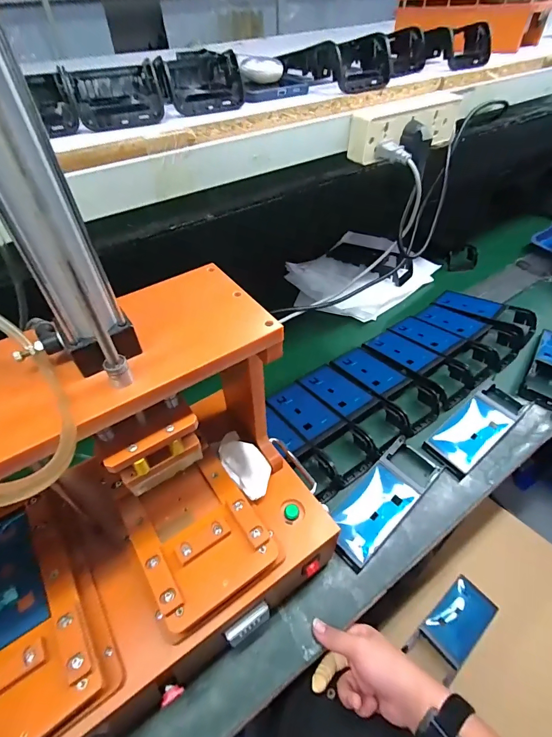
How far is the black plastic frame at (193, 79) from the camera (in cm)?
40.2
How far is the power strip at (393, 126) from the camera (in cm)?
47.2
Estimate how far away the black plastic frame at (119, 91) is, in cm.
36.2
